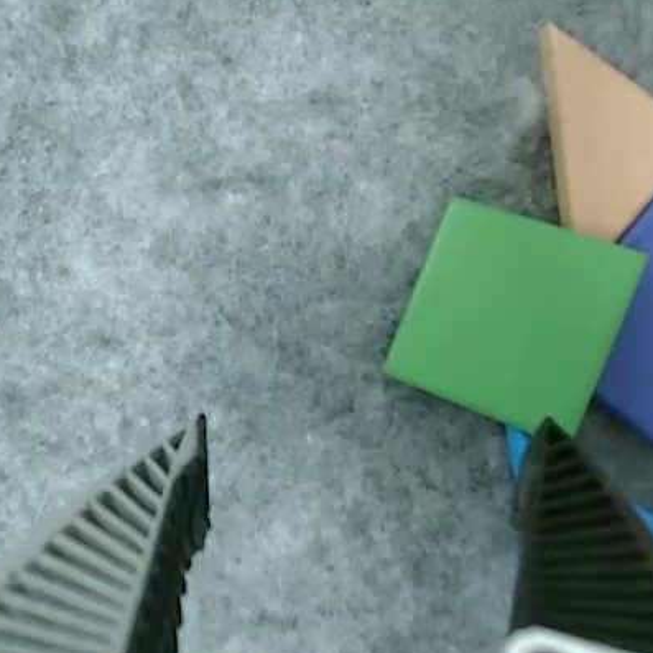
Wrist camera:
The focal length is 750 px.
1. In photo terms, if a rope tied to the tan triangle at pixel 617,140 is pulled rightwards, does the tan triangle at pixel 617,140 move away from the centre or toward the centre?
away from the centre
2. If a pointer moved straight across the picture from left to right, would it pass the green square at pixel 518,301 before the tan triangle at pixel 617,140?
yes
